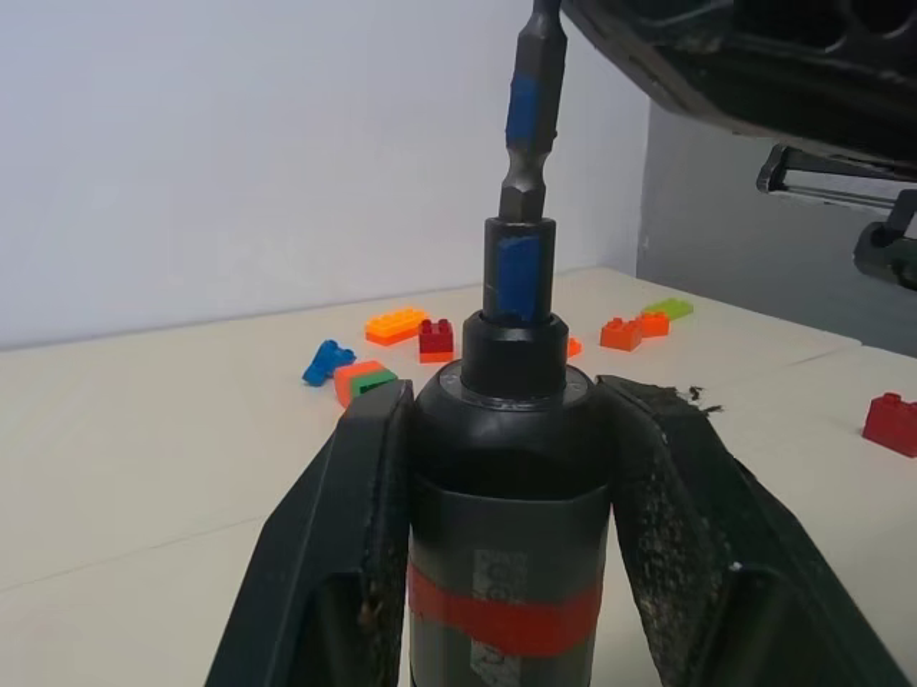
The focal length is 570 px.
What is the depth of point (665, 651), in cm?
6.9
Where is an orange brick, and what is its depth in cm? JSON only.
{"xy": [622, 335], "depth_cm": 54.5}
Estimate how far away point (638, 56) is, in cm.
6.7
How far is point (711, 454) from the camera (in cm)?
6.9
